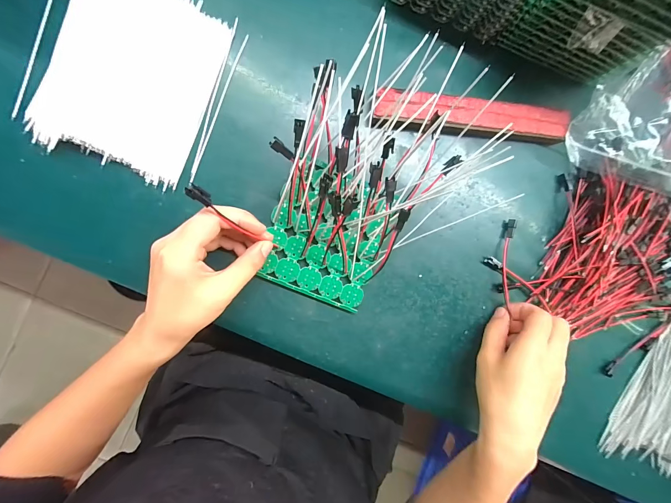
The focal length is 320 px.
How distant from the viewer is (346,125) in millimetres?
230

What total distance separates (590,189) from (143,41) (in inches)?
17.60

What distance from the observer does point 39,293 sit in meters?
0.906

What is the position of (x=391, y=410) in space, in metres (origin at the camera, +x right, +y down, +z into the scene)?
(0.089, 0.254, 0.505)

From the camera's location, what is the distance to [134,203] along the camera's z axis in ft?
0.918

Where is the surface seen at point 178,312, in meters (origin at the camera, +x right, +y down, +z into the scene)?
(-0.118, 0.046, 0.237)

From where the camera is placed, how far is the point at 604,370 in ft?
1.120

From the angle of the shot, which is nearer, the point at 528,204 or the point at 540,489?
the point at 528,204

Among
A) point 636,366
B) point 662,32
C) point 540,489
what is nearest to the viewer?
point 662,32

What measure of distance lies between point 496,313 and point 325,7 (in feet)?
1.129

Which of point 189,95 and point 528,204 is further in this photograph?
point 528,204

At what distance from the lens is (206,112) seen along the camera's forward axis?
286 millimetres

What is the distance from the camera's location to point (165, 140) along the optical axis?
281 mm

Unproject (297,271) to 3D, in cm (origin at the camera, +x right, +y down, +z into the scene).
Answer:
(-3.5, 1.8, 29.5)

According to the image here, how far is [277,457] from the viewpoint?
0.273 m

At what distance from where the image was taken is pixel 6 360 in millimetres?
927

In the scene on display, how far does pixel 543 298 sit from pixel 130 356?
389 millimetres

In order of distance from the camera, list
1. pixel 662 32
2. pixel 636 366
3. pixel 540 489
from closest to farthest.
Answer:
pixel 662 32
pixel 636 366
pixel 540 489

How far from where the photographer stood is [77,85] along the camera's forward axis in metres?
0.267

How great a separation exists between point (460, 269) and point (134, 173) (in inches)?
12.66

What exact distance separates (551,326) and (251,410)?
0.301m

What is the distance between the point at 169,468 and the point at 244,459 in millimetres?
55

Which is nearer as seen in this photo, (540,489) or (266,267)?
(266,267)
